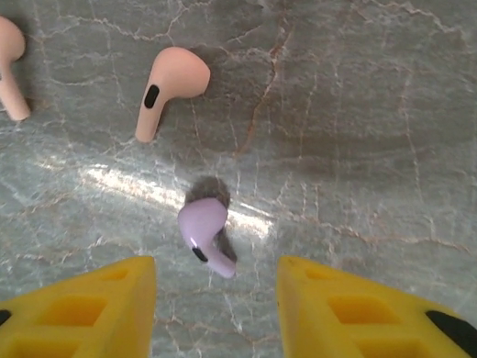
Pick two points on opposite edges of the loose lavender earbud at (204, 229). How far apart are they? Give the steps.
Actual span ≈ 2.3 cm
Opposite edges: (200, 200), (210, 267)
Span in pixels = √((210 - 200)² + (267 - 200)²) = 68 px
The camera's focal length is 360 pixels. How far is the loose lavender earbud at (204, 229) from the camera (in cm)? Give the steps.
Depth = focal length · actual span / span in pixels = 360 · 2.3 / 68 = 12.2 cm
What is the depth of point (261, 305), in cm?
13.5
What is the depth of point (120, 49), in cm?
10.9
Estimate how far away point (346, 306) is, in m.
0.071
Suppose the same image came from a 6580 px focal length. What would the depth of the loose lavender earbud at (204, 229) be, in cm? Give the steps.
Depth = focal length · actual span / span in pixels = 6580 · 2.3 / 68 = 222.6 cm
